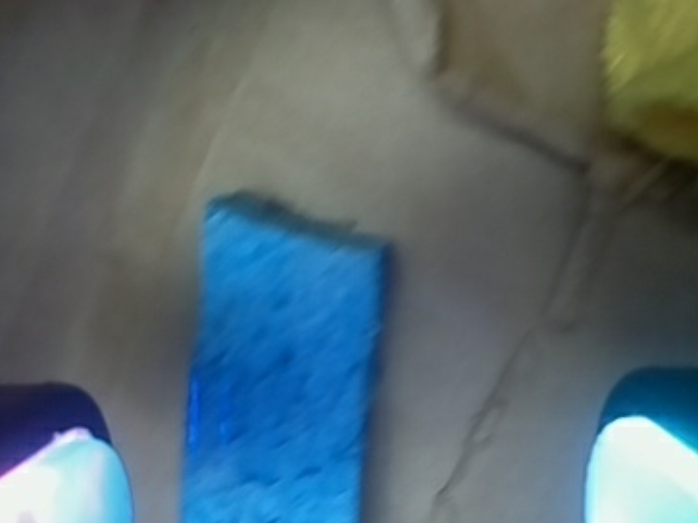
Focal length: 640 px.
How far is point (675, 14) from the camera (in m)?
0.09
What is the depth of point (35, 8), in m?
0.10
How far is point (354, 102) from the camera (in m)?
0.11
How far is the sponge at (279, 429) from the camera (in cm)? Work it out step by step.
Real size: about 2.6 cm
Edges: (185, 421), (367, 437)
Apparent size = sqrt((367 - 185)^2 + (437 - 421)^2) = 183 px
Distance from the camera = focal length * real size / apparent size = 640 * 2.6 / 183 = 9.1 cm
